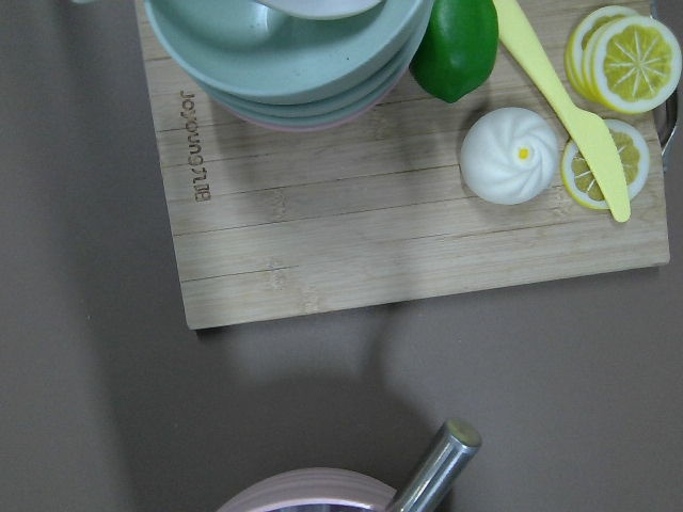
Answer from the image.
The distance from the wooden board at pixel (x=406, y=213) to the spot at (x=631, y=209) is 6 in.
Depth-wise, of the spot at (x=445, y=427) and the wooden board at pixel (x=406, y=213), the nearer is the spot at (x=445, y=427).
Going straight from the spot at (x=32, y=245) to the spot at (x=330, y=19) covers 10 in.
